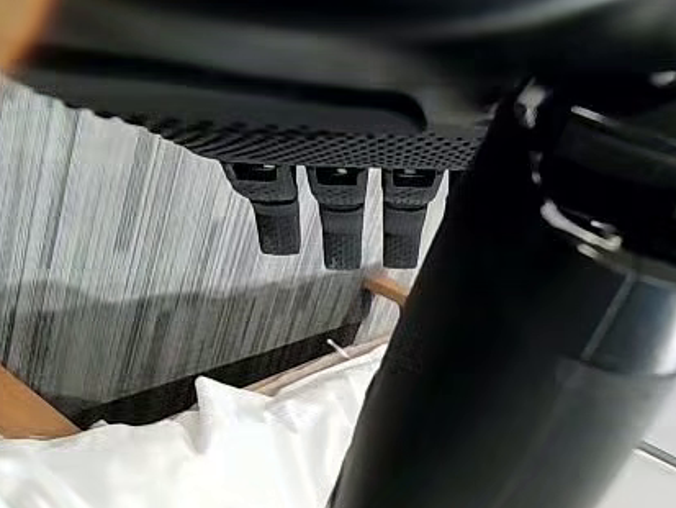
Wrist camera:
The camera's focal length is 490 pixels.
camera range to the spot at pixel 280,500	23.7 in.
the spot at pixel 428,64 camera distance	2.3 in.
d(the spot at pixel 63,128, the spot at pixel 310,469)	24.8 in.
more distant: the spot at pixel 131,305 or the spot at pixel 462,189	The spot at pixel 131,305.
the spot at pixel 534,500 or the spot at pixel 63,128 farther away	The spot at pixel 63,128.
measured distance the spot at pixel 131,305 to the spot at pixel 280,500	24.0 in.
